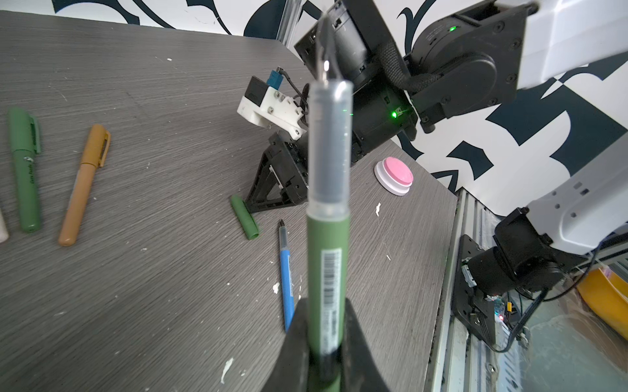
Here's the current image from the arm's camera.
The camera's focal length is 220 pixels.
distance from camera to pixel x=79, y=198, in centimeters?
20.1 cm
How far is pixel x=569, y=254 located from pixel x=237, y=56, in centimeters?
68.5 cm
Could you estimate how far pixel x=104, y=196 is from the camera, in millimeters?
221 mm
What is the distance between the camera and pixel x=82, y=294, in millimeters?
173 mm
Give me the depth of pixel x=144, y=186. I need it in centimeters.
24.4 cm
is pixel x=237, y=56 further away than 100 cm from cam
nope
